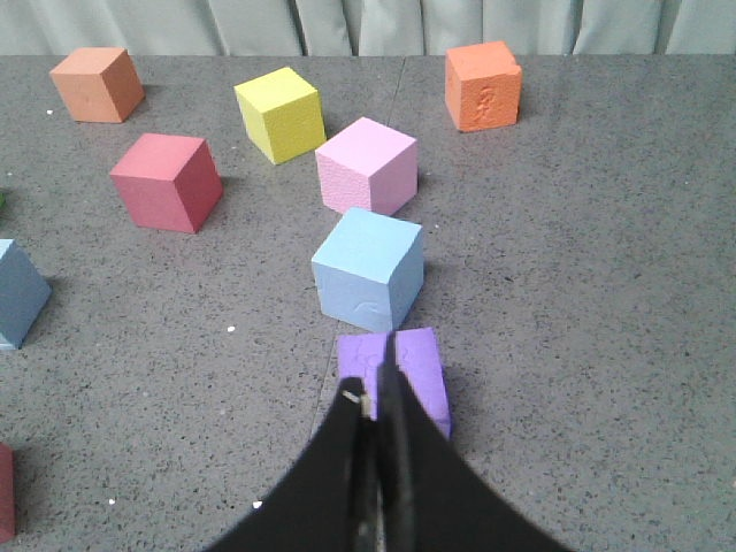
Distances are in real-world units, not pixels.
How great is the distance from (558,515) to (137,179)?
392 millimetres

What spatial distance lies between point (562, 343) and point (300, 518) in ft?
1.162

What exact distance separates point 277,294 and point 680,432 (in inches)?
11.30

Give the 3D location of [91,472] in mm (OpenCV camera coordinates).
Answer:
(-170, 130, 356)

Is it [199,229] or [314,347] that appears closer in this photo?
[314,347]

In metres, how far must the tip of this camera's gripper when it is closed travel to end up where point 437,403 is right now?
0.194

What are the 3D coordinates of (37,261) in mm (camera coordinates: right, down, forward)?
(-282, -1, 493)

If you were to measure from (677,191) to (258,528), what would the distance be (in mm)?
513

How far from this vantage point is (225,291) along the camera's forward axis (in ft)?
1.479

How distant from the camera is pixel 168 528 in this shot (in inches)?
12.90

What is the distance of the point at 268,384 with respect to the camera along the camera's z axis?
1.275 ft

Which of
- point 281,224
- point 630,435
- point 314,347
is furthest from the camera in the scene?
point 281,224

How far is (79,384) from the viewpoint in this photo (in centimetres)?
40.0

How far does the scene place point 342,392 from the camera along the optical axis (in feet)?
0.335

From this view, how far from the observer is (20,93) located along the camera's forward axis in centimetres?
71.4

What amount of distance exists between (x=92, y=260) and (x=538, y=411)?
0.379 metres

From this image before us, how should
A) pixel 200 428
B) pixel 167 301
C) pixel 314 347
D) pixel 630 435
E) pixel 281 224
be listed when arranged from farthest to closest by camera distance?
pixel 281 224 → pixel 167 301 → pixel 314 347 → pixel 200 428 → pixel 630 435

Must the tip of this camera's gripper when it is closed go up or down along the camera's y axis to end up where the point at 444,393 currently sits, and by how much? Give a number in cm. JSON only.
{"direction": "down", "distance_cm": 3.9}

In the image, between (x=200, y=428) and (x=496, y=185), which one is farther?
(x=496, y=185)

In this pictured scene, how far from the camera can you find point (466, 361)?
15.26 inches

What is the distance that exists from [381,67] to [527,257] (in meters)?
0.347

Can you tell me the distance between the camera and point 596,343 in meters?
0.388

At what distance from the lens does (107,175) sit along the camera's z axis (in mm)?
575

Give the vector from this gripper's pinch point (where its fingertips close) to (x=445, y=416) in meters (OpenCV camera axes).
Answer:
(0.040, 0.049, 0.181)

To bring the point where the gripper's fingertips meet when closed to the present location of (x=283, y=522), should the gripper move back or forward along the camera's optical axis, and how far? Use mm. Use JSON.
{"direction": "back", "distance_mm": 49}

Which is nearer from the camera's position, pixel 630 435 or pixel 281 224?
pixel 630 435

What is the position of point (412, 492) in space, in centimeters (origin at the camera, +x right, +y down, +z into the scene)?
(0.6, 3.0, 7.3)
